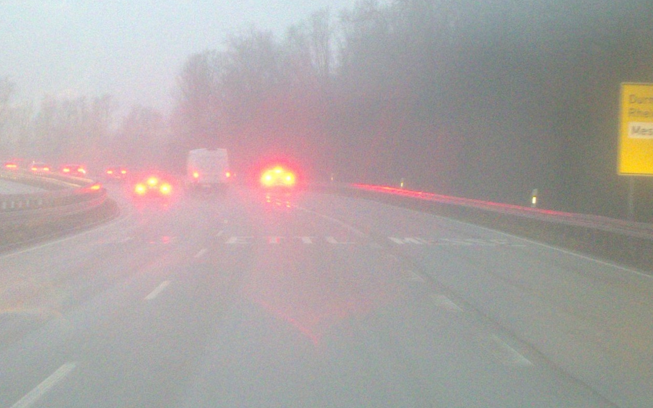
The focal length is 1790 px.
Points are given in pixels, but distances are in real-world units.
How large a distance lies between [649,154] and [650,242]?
6.99 ft

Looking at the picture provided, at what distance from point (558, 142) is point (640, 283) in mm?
3959

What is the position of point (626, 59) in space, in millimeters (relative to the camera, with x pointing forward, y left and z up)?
(43636, -7293, 3483)

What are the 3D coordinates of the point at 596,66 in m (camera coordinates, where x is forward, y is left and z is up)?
(43.74, -6.59, 3.33)

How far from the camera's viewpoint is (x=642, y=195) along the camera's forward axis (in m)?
43.7

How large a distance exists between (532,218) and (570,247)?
118 centimetres

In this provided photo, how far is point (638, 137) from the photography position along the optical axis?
143ft

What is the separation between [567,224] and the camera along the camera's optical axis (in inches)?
1735

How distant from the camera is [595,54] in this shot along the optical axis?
144ft

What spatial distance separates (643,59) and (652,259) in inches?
191

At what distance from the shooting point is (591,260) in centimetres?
4383

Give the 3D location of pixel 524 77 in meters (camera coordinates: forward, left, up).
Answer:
(44.02, -4.86, 3.08)

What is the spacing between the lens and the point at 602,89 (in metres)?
43.7

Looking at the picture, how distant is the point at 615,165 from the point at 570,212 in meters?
1.56

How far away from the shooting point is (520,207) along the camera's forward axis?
144ft

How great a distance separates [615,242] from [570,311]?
2.01m

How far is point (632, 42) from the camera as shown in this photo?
4360cm

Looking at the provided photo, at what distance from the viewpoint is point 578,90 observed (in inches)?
1723
